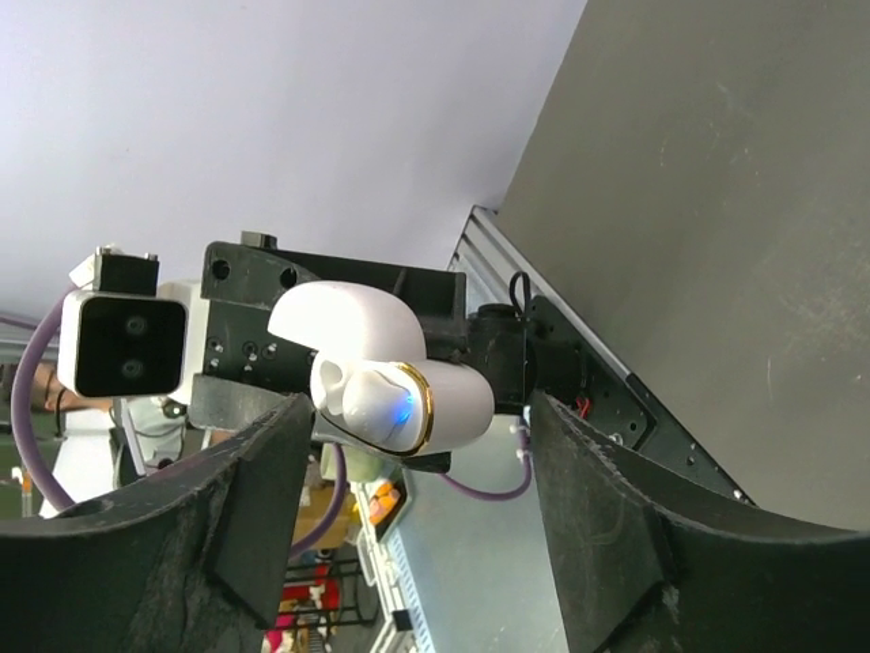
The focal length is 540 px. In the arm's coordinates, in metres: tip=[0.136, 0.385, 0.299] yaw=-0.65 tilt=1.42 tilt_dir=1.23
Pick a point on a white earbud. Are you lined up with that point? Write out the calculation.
White earbud: at (364, 399)
Spot straight below the gripper: (421, 403)
Offset right in the picture ≈ 0.021 m (measured in the arm's xy plane; from this camera angle, the point appears left of the landing spot)
Offset up in the picture ≈ -0.006 m
Picture right, in the arm's axes = (cos(yaw), sin(yaw)) = (cos(-0.65), sin(-0.65)) = (0.796, -0.605)
Picture up, in the arm's axes = (-sin(yaw), cos(yaw)) = (0.605, 0.796)
Move = offset right × picture right + offset up × picture up = 0.021 × (0.796, -0.605) + (-0.006) × (0.605, 0.796) = (0.013, -0.017) m
Goal = tip + move = (0.136, 0.385) + (0.013, -0.017) = (0.149, 0.368) m
Length of the move = √(0.013² + (-0.017)²) = 0.021 m
Lined up (within 0.02 m)? 0.021 ≥ 0.02, so no
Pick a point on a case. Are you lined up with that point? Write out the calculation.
Case: at (456, 397)
Spot straight below the gripper: (421, 403)
Offset right in the picture ≈ 0.028 m
Offset up in the picture ≈ -0.005 m
Picture right, in the arm's axes = (cos(yaw), sin(yaw)) = (cos(-0.65), sin(-0.65)) = (0.796, -0.605)
Picture up, in the arm's axes = (-sin(yaw), cos(yaw)) = (0.605, 0.796)
Move = offset right × picture right + offset up × picture up = 0.028 × (0.796, -0.605) + (-0.005) × (0.605, 0.796) = (0.019, -0.021) m
Goal = tip + move = (0.136, 0.385) + (0.019, -0.021) = (0.155, 0.364) m
Length of the move = √(0.019² + (-0.021)²) = 0.028 m
Lined up (within 0.02 m)? 0.028 ≥ 0.02, so no
